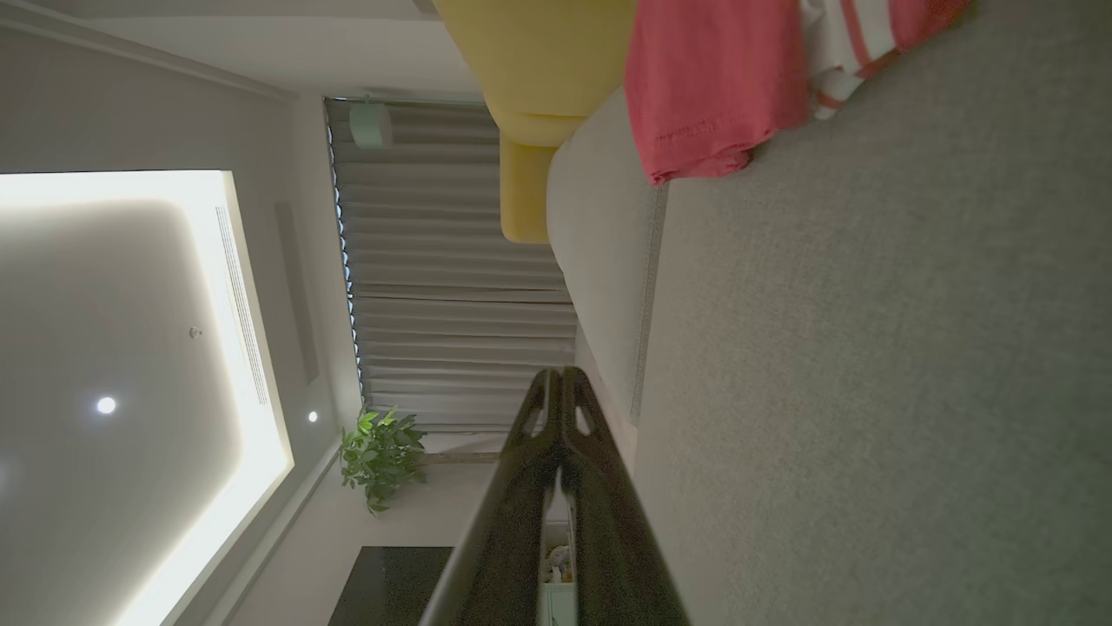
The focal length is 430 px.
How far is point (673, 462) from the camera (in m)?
0.308
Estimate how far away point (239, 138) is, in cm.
264.6
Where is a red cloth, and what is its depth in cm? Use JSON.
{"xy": [716, 66], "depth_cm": 18.6}
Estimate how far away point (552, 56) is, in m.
0.718
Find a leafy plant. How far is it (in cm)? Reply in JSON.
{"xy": [380, 449], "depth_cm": 327.9}
